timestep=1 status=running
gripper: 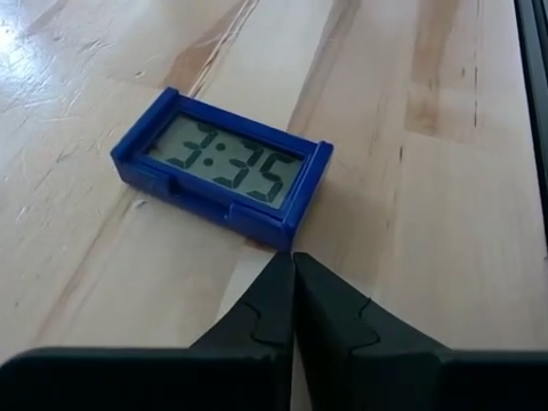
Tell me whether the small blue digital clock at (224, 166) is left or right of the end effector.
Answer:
left
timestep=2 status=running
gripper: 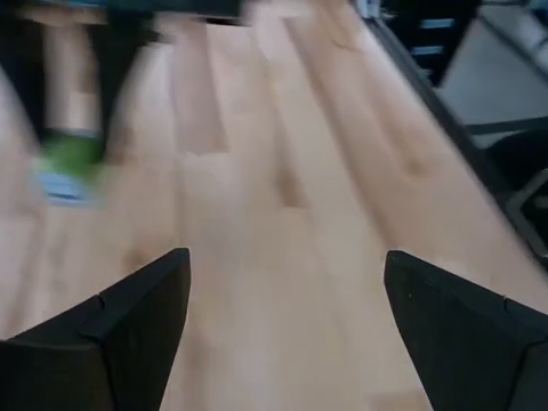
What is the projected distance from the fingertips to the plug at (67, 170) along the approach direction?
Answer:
0.094m
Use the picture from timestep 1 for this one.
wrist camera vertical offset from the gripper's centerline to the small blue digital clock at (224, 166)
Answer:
0.031m up
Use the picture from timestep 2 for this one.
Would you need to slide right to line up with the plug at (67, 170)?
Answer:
no
